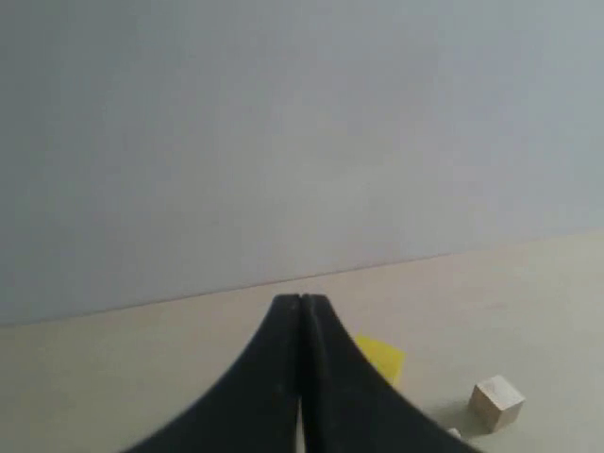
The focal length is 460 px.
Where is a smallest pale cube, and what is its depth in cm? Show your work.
Pixel: (497, 403)
Edges: (480, 417), (512, 385)
Apparent size = √((512 − 480)² + (417 − 385)²) = 45 px
True size ≈ 5.3 cm
Distance from the camera = focal length × true size / apparent size = 460 × 5.3 / 45 = 54.2 cm
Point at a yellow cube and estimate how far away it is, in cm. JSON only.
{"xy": [382, 359], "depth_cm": 53.9}
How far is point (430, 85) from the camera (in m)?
0.64
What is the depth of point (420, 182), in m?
0.73
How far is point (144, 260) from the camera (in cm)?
63.4
